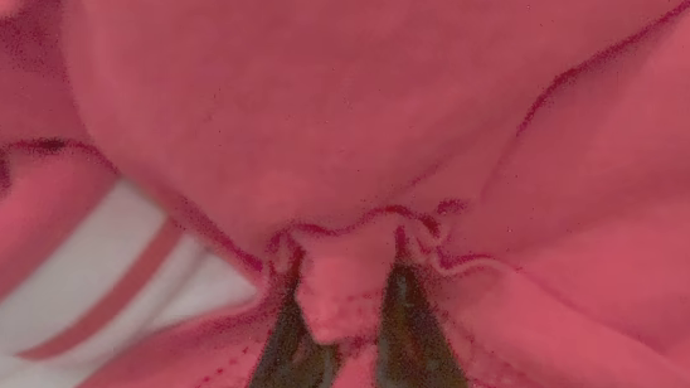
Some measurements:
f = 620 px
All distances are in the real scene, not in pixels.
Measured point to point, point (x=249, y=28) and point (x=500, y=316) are 53 mm apart.
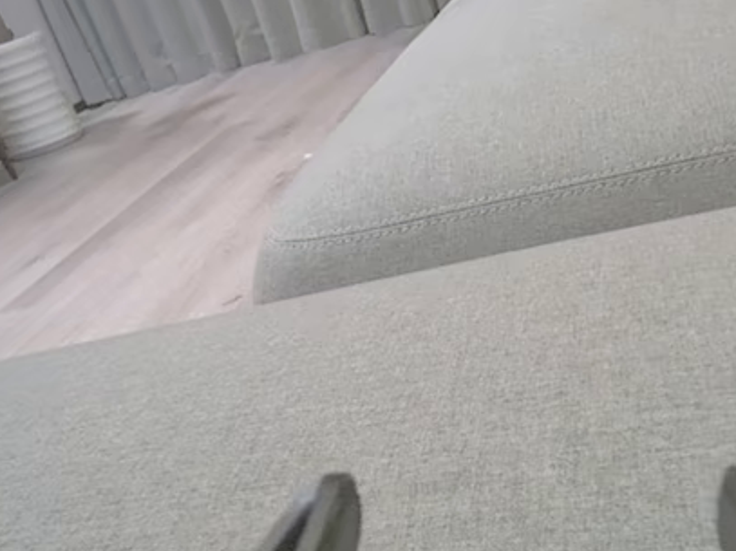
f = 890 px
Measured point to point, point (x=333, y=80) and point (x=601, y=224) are 2658 mm apart.
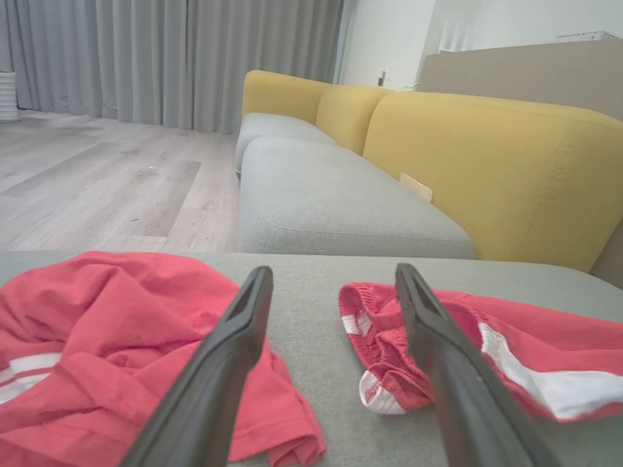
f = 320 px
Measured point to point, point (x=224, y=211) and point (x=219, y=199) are 168 mm apart.
